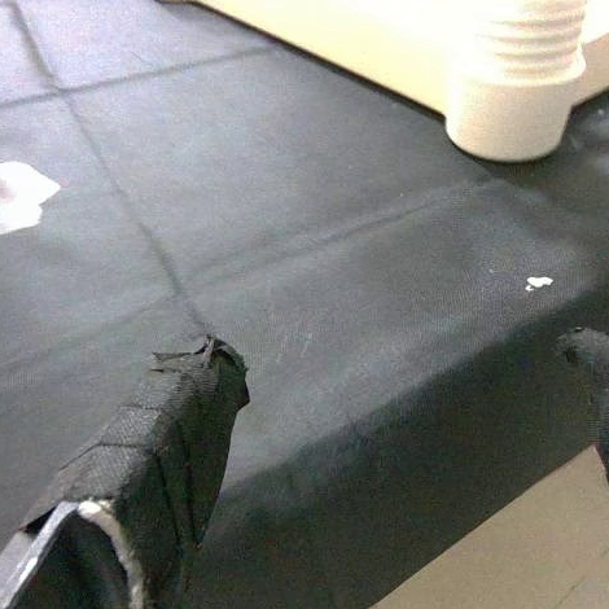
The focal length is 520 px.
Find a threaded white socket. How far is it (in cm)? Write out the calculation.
Location: (517, 64)
Edges: (449, 78), (576, 80)
Span in pixels = sqrt((576 - 449)^2 + (80 - 78)^2) = 127 px
Actual span: about 5.4 cm
Distance = focal length * actual span / span in pixels = 520 * 5.4 / 127 = 22.1 cm
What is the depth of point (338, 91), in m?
0.30
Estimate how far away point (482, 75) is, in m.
0.22
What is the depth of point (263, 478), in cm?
14.2
